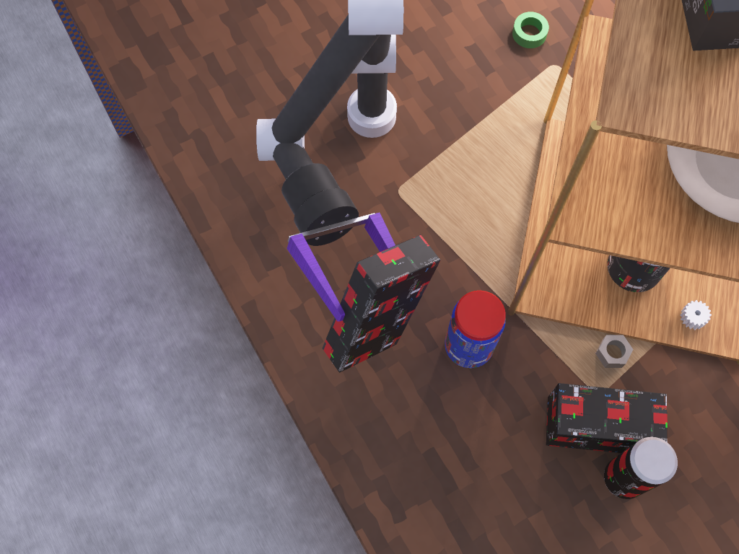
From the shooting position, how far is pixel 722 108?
80.5 cm

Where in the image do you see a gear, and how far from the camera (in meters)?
(695, 314), 1.235 meters

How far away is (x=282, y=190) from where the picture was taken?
3.871 feet

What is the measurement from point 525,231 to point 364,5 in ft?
1.459

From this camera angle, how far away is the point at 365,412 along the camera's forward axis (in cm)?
121.7

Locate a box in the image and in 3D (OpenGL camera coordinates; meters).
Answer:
[603,418], at (0.281, -0.169, -1.140)

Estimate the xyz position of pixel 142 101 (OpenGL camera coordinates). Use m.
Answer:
(-0.328, 0.254, -1.375)

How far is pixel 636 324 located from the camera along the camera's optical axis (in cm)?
125.0

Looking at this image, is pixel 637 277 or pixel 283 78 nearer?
pixel 637 277

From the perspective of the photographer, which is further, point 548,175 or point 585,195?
point 548,175

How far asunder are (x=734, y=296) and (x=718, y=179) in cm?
27.3

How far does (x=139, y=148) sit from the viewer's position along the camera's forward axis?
2.078 meters

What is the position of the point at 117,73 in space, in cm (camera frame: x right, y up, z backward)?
(-36.8, 29.7, -139.1)

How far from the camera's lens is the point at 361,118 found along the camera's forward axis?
4.354ft

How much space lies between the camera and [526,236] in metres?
1.294

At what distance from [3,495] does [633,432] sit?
1.243 metres

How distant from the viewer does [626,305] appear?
4.131ft

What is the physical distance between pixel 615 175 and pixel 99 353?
121.5cm

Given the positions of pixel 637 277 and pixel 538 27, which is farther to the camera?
pixel 538 27
